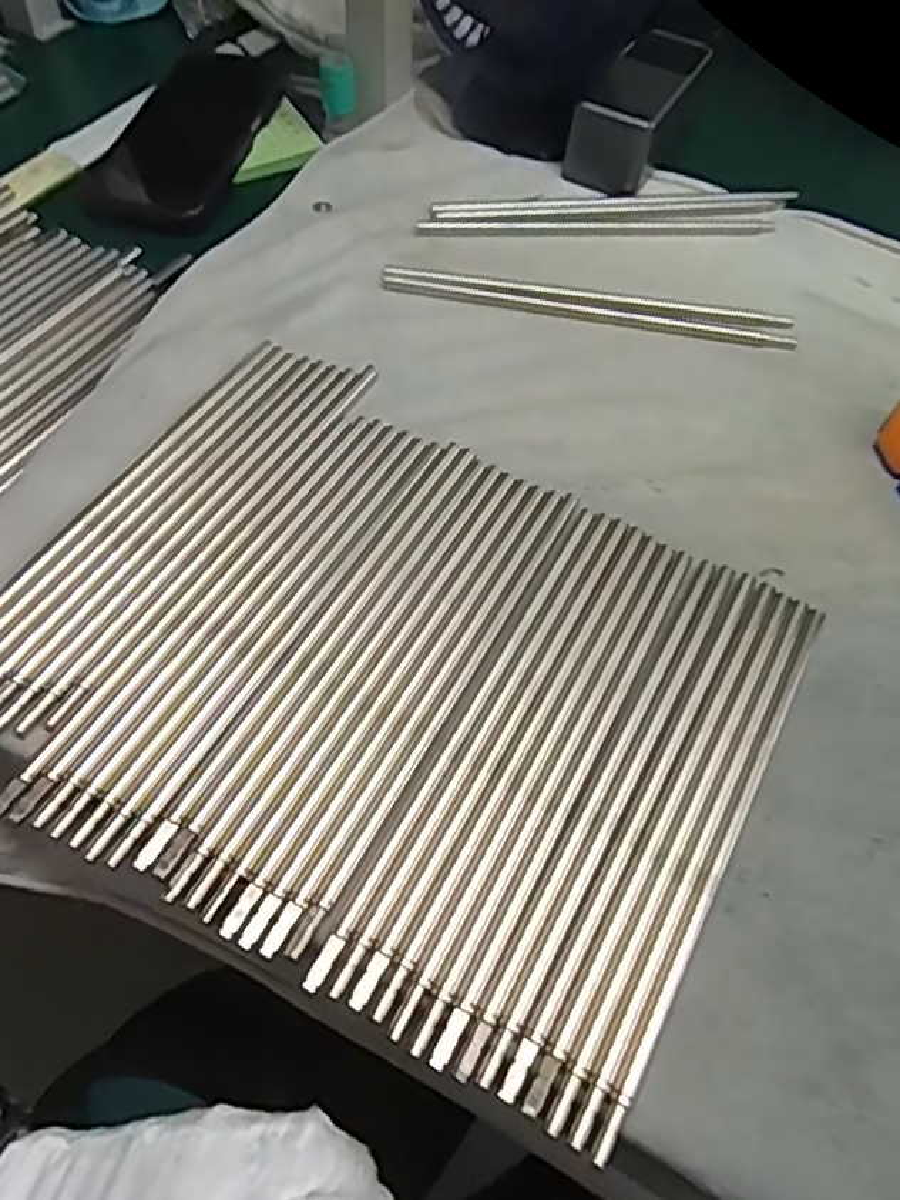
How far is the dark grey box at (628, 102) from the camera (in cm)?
56.4
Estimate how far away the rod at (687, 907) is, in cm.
31.8
